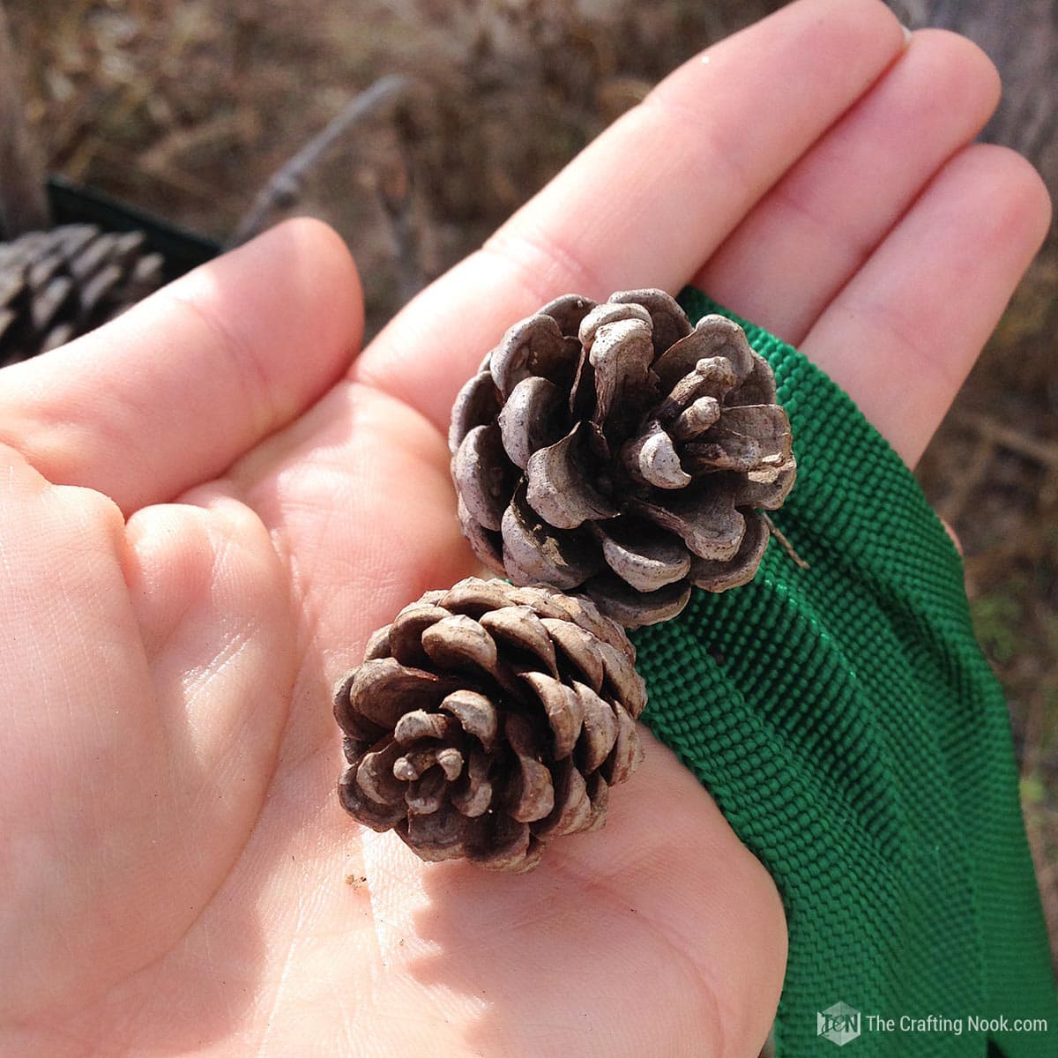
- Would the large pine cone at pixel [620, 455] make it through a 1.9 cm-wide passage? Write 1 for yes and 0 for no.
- 0
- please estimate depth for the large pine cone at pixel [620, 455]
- approximately 15.9 cm
